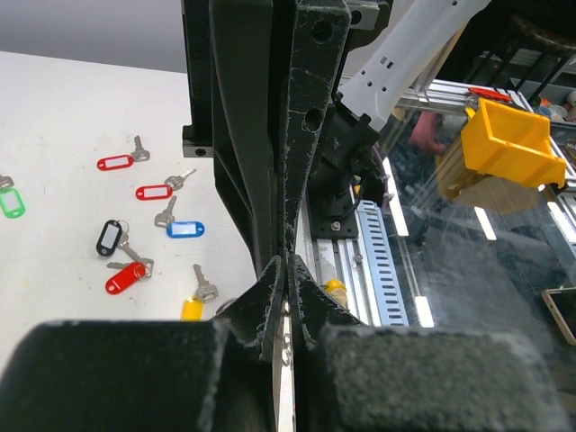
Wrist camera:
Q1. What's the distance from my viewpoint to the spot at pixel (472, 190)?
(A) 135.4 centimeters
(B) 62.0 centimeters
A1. (B) 62.0 centimeters

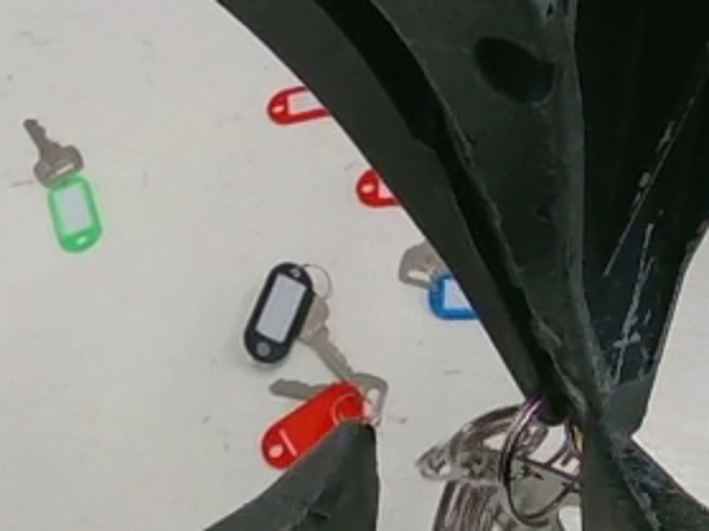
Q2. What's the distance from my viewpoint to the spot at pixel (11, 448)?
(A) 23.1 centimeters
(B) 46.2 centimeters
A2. (B) 46.2 centimeters

